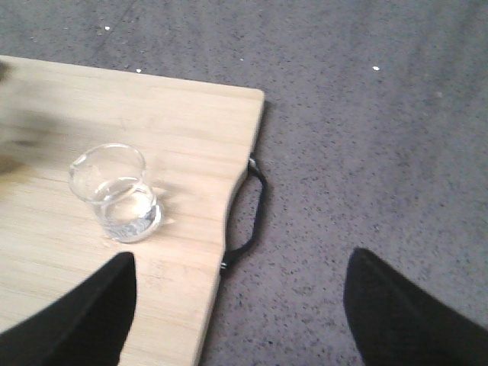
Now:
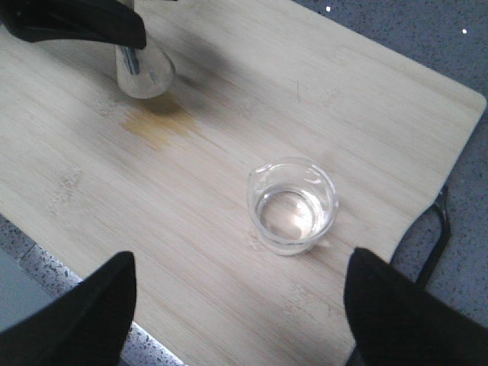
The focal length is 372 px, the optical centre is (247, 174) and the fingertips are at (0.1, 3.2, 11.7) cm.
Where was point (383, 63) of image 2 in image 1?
[184, 89]
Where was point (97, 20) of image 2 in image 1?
out of view
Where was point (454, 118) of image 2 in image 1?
[244, 108]
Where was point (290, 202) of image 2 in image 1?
[131, 198]
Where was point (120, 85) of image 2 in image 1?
out of view
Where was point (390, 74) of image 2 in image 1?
[191, 94]
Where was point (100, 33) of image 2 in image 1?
out of view
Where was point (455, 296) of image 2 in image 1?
[288, 228]
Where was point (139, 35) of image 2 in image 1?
out of view
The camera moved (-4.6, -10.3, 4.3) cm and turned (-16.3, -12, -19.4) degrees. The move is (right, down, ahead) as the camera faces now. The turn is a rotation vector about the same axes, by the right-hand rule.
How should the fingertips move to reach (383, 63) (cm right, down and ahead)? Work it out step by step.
Same point in image 1: (184, 89)
Lens distortion: small
Corrected for the turn = (184, 89) rotated by (16.3, 12, 19.4) degrees = (313, -36)
Shift in y = -36 - 63 = -99 px
Pixels from centre = -36 - 174 = -210 px
Depth = (focal length * move down - pixels from centre * move ahead) / shift = (372 * (-10.3) - (-210) * 4.3) / (-99) = (-3831.6 - (-903)) / (-99) = -2928.6 / (-99) = 29.6 cm
Right of the camera = (x - centre x) * depth / focal length = (383 - 247) * 29.6 / 372 = 10.8 cm
Down from the camera = (y - centre y) * depth / focal length = (63 - 174) * 29.6 / 372 = -8.8 cm
From the fingertips = (right, down, depth) - fingertips = (10.8, -8.8, 29.6) - (0.1, 3.2, 11.7) = (10.7, -12.0, 17.9) cm
Between the fingers? no
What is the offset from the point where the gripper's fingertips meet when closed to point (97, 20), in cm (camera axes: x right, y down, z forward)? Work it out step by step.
Same point in image 1: out of view, so can't triangulate
Depth ≈ 19.0 cm
Right of the camera = (x - centre x) * depth / focal length = (97 - 247) * 19.0 / 372 = -7.7 cm
Down from the camera = (y - centre y) * depth / focal length = (20 - 174) * 19.0 / 372 = -7.9 cm
From the fingertips = (right, down, depth) - fingertips = (-7.7, -7.9, 19.0) - (0.1, 3.2, 11.7) = (-7.8, -11.1, 7.3) cm
Between the fingers? no
